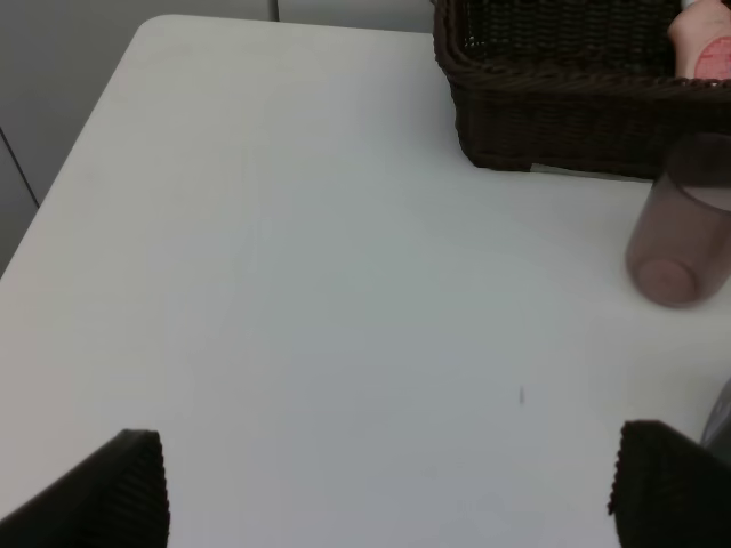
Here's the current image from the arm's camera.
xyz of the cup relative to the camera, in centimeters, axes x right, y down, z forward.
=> [18.4, -1.7, 41.8]
